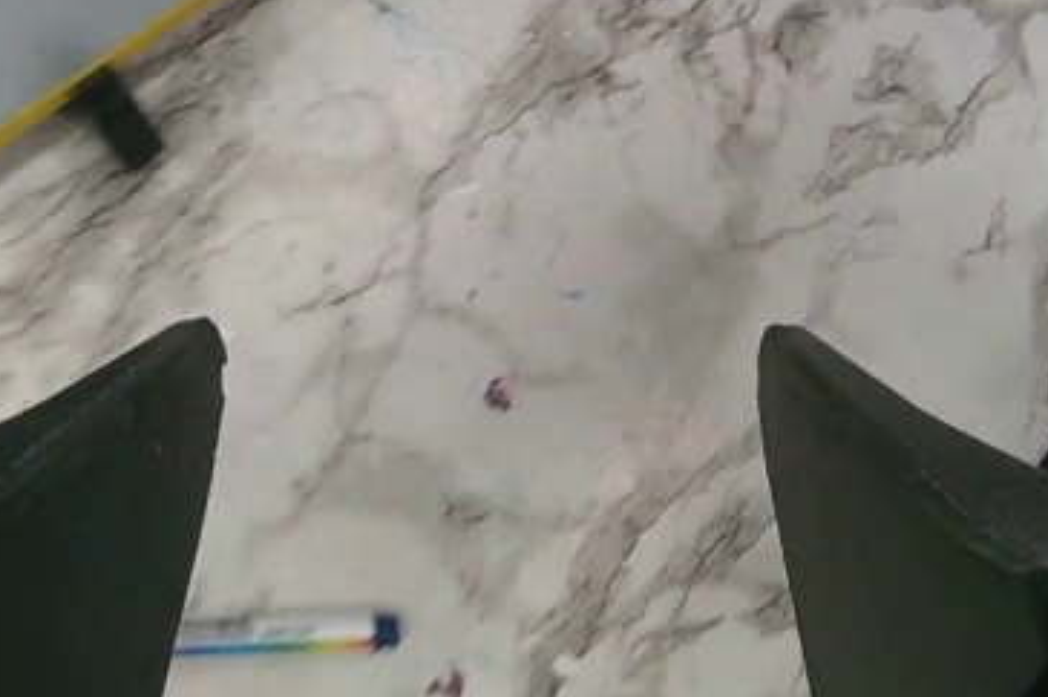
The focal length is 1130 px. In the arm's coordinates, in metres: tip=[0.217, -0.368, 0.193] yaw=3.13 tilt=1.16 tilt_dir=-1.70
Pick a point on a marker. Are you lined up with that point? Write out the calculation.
Marker: pixel (263, 632)
Spot straight below the gripper: (346, 437)
Offset right in the image ≈ -0.019 m
Offset up in the image ≈ -0.050 m
Image right, in the arm's axes = (cos(yaw), sin(yaw)) = (cos(3.13), sin(3.13)) = (-1.000, 0.012)
Image up, in the arm's axes = (-sin(yaw), cos(yaw)) = (-0.012, -1.000)
Move = offset right × image right + offset up × image up = -0.019 × (-1.000, 0.012) + (-0.050) × (-0.012, -1.000) = (0.020, 0.050) m
New position = tip + move = (0.217, -0.368) + (0.020, 0.050) = (0.237, -0.318) m
Distance to move = √(0.020² + 0.050²) = 0.054 m
Lined up (within 0.02 m)? 0.054 ≥ 0.02, so no
